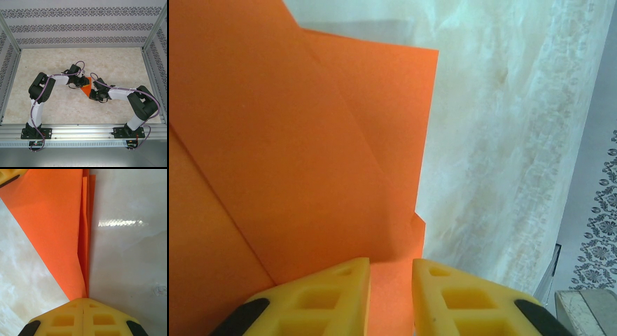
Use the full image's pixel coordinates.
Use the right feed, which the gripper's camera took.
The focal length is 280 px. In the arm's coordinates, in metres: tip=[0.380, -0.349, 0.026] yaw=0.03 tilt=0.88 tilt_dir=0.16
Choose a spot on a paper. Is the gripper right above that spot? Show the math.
Paper: pixel (295, 140)
Where the gripper would land: (372, 260)
Error right in the picture ≈ -0.024 m
Error up in the picture ≈ 0.049 m
Picture right, in the arm's axes = (cos(yaw), sin(yaw)) = (cos(0.03), sin(0.03)) = (1.000, 0.030)
Picture up, in the arm's axes = (-sin(yaw), cos(yaw)) = (-0.030, 1.000)
Move = error right * picture right + error up * picture up = -0.024 * (1.000, 0.030) + 0.049 * (-0.030, 1.000) = (-0.025, 0.048) m
Target = tip + move = (0.380, -0.349) + (-0.025, 0.048) = (0.355, -0.301) m
Distance to move = sqrt((-0.025)^2 + 0.048^2) = 0.054 m
Lined up (within 0.02 m)? 0.054 >= 0.02, so no
